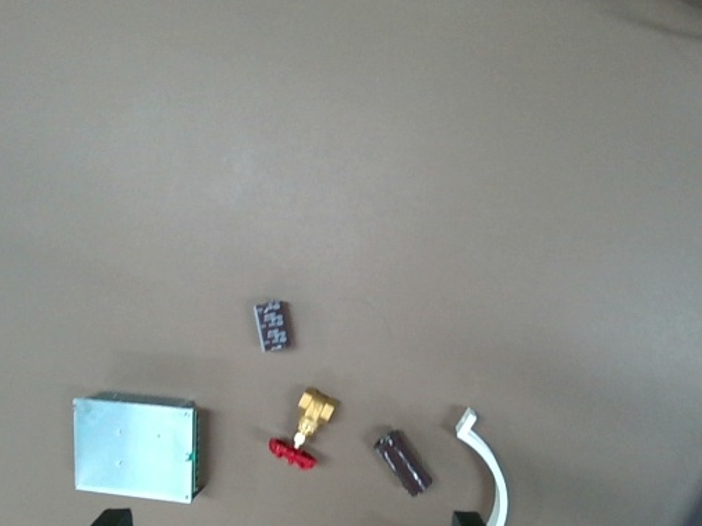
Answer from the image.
<question>Moving your eyes downward from the top of the picture, which do you hit first: the brass valve seen at (305, 429) or the grey patterned chip seen at (275, 326)?</question>
<answer>the grey patterned chip</answer>
<question>If a scanner read this picture from top to bottom, which of the brass valve seen at (305, 429) or the grey patterned chip seen at (275, 326) would get scanned last?</question>
<answer>the brass valve</answer>
<question>If a hand at the photo's centre retreats from the silver-grey box seen at (137, 447), does it go left or right?</question>
<answer>right</answer>
